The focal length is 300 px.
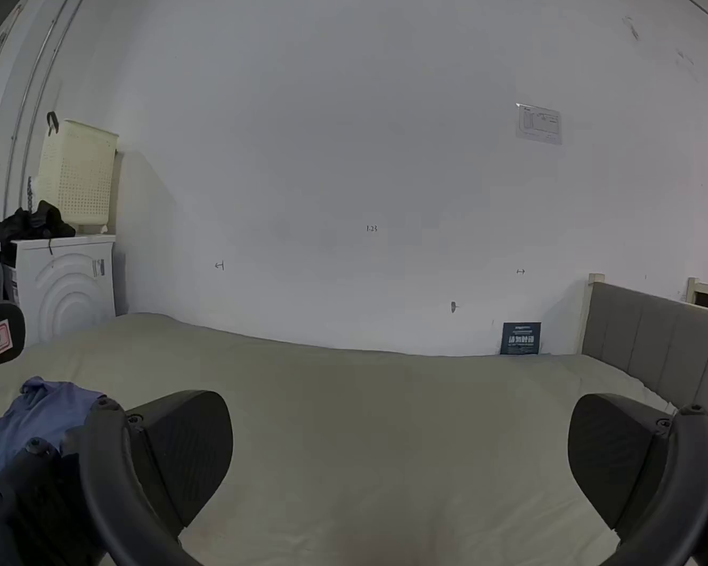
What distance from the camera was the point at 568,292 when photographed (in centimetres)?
108.5

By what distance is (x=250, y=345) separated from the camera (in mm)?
1129

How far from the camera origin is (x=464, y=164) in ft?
3.486

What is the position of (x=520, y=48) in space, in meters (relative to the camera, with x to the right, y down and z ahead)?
(0.715, -1.049, 0.930)

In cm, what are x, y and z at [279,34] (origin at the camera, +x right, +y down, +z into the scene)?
(-39.7, -110.2, 105.2)

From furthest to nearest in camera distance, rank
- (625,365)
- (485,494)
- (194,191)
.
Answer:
(194,191) → (625,365) → (485,494)

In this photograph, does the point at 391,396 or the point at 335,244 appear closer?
the point at 391,396

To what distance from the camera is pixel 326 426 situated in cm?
65.8

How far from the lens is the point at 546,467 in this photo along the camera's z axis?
1.490 feet

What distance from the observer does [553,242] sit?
1.063m

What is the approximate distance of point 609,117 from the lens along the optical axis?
922 mm

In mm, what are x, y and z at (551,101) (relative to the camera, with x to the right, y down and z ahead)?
(845, -785, 960)

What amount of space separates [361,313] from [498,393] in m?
0.602

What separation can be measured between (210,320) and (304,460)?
952 mm

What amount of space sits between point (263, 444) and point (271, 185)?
0.949 metres

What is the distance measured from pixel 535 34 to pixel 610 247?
1090 millimetres

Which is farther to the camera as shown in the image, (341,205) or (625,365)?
(341,205)

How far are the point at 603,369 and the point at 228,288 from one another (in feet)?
4.925

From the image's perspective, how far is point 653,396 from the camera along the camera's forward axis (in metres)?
0.531

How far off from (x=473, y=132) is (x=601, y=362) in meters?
1.040

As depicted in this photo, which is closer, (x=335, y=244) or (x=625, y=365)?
(x=625, y=365)

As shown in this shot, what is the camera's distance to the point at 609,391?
646 millimetres

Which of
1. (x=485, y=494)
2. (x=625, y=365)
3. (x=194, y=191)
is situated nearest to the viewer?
(x=485, y=494)
